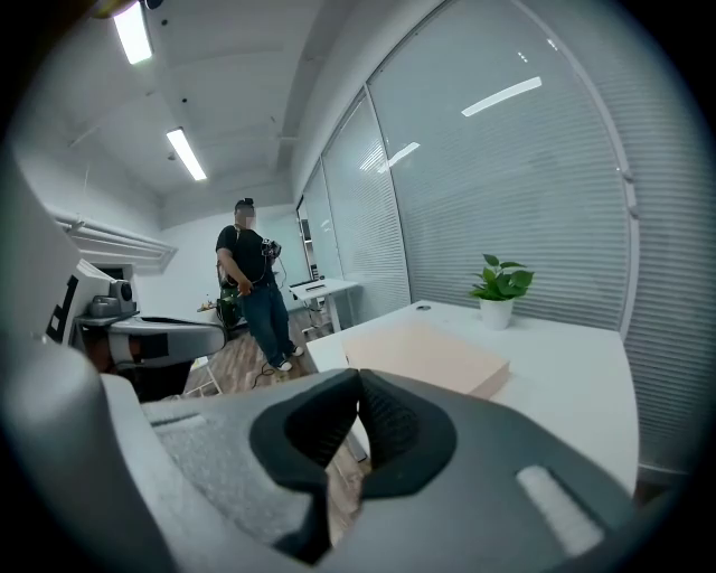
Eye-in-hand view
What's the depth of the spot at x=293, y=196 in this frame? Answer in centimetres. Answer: About 343.3cm
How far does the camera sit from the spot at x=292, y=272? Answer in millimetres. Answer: About 3544mm
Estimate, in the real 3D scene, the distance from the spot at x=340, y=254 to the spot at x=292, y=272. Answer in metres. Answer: About 2.001m
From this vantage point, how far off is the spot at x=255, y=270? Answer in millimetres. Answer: About 1403mm
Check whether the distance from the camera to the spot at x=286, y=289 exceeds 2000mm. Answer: Yep
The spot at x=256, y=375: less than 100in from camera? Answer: Yep
